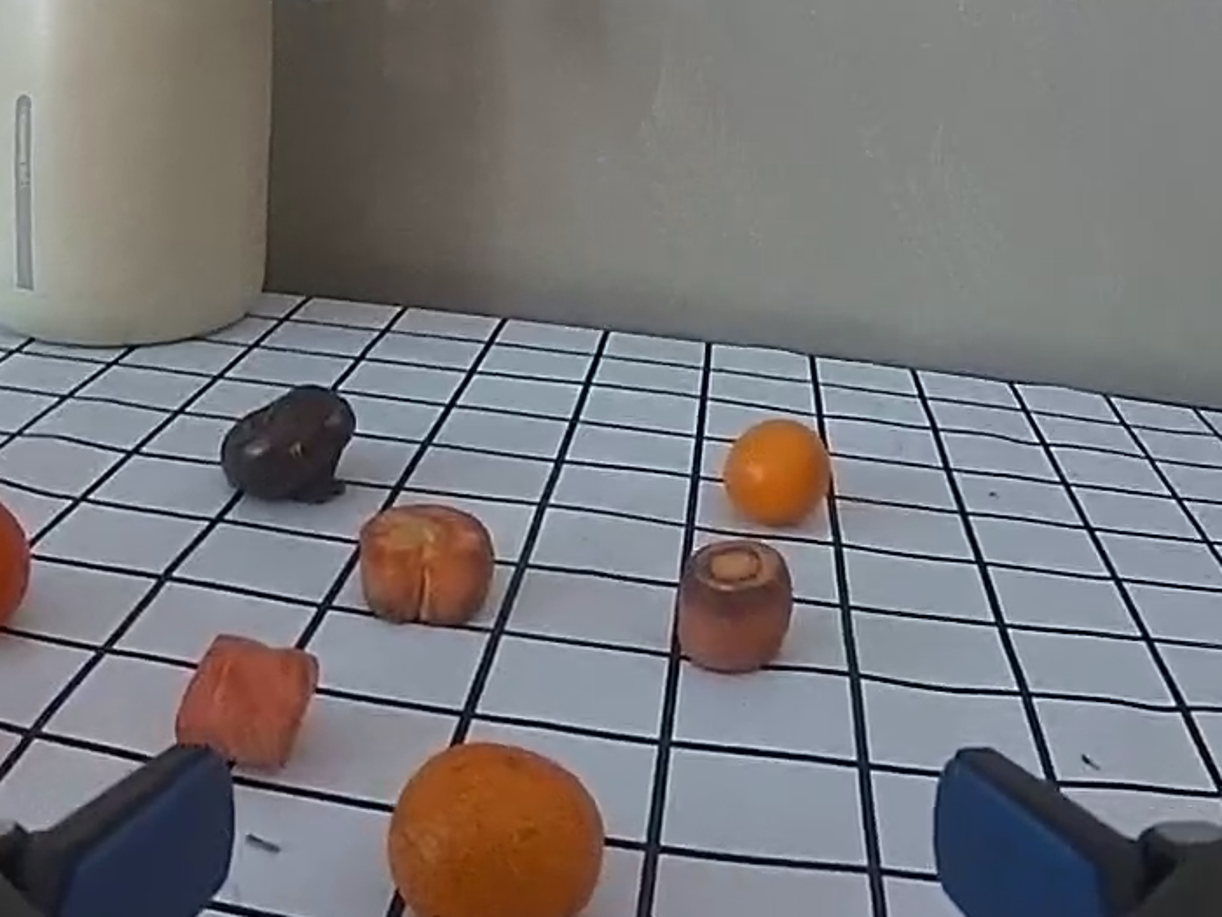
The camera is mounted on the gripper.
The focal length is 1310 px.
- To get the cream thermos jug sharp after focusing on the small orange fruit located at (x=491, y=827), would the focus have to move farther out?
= yes
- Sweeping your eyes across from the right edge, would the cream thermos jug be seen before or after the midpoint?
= after
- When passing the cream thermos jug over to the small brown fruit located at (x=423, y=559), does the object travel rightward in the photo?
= yes
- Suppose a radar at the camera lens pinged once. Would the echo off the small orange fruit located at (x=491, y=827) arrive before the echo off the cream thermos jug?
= yes
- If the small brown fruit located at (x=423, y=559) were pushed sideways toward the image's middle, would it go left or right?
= right
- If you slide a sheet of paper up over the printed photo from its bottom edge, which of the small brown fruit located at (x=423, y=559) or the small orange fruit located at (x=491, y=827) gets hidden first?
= the small orange fruit
